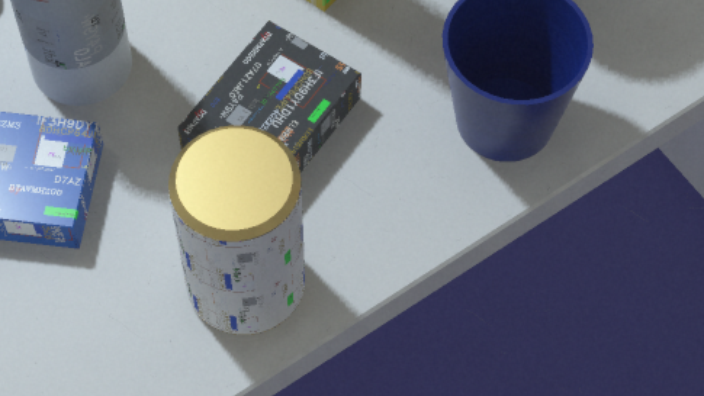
Distance of point (262, 55) from the lens, in metres?
1.008

From the camera, how far is point (179, 227), in metres?
0.870

Please compute the straight-line distance between point (251, 192) and point (600, 389). Use metres.
1.012

If you stretched a string from point (462, 116) straight to point (462, 335), how long would it be, in metres?
0.871

hey which is further back, point (462, 116) or point (600, 389)
point (600, 389)

